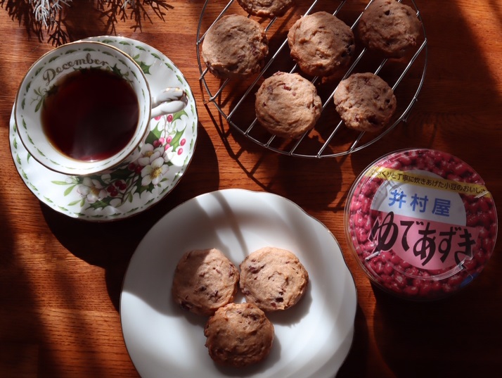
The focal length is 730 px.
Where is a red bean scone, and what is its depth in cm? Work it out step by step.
Location: (273, 279)
Opposite edges: (240, 271), (306, 286)
Size in the image = √((306 − 240)² + (286 − 271)²) = 68 px
Real size ≈ 5.0 cm
Depth = focal length × real size ÷ size in the image = 730 × 5.0 ÷ 68 = 53.7 cm
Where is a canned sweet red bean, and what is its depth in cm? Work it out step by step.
Location: (420, 223)
Opposite edges: (361, 174), (479, 272)
Size in the image = √((479 − 361)² + (272 − 174)²) = 153 px
Real size ≈ 11.1 cm
Depth = focal length × real size ÷ size in the image = 730 × 11.1 ÷ 153 = 53.0 cm
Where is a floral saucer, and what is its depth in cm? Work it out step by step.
Location: (126, 177)
Opposite edges: (60, 212), (190, 91)
Size in the image = √((190 − 60)² + (212 − 91)²) = 178 px
Real size ≈ 13.3 cm
Depth = focal length × real size ÷ size in the image = 730 × 13.3 ÷ 178 = 54.5 cm
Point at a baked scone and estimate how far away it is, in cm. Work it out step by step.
Location: (238, 335)
Opposite edges: (206, 339), (273, 330)
Size in the image = √((273 − 206)² + (339 − 330)²) = 68 px
Real size ≈ 4.9 cm
Depth = focal length × real size ÷ size in the image = 730 × 4.9 ÷ 68 = 52.6 cm
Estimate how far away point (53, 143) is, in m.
0.520
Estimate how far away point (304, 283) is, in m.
0.545
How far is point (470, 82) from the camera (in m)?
0.586
